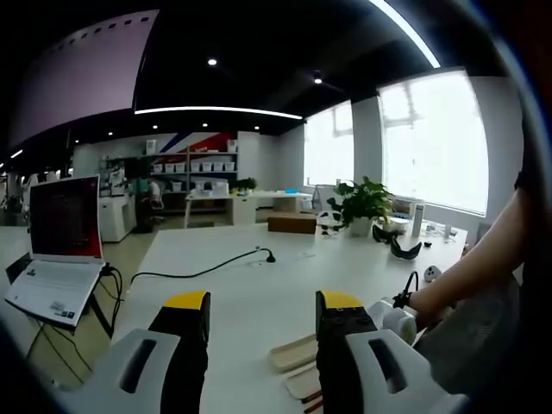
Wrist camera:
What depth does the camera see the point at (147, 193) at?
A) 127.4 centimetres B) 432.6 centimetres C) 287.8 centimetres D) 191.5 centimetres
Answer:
B
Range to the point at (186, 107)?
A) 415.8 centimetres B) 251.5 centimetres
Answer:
A
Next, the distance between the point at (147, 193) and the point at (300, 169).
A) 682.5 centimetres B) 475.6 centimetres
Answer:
B
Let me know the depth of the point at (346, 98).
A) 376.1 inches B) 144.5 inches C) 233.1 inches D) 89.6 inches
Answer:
B
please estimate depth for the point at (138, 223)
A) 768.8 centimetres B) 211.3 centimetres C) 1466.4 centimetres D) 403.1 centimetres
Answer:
D
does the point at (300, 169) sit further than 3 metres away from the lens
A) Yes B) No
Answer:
A
